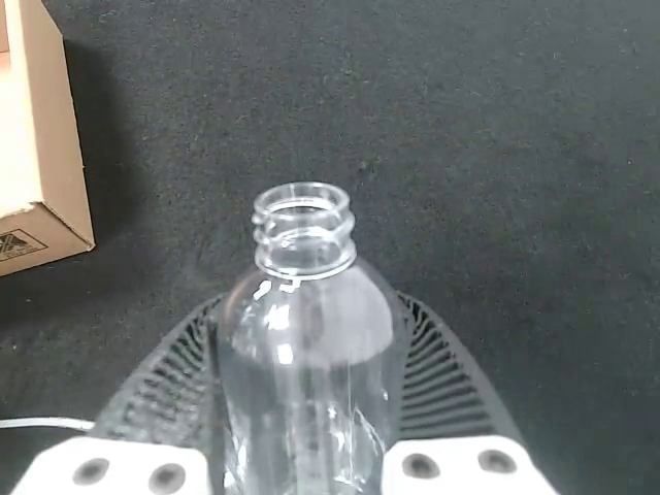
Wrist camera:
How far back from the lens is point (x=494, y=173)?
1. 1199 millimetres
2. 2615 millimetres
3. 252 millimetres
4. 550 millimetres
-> 3
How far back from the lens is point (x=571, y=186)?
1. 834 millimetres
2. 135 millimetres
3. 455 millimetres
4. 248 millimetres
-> 4
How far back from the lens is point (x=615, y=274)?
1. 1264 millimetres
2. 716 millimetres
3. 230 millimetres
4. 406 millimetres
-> 3
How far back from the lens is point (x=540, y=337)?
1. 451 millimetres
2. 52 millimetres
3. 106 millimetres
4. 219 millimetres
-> 4
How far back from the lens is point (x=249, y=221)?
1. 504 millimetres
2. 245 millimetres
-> 2
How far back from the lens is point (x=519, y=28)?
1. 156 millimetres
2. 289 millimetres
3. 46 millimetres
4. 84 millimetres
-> 2
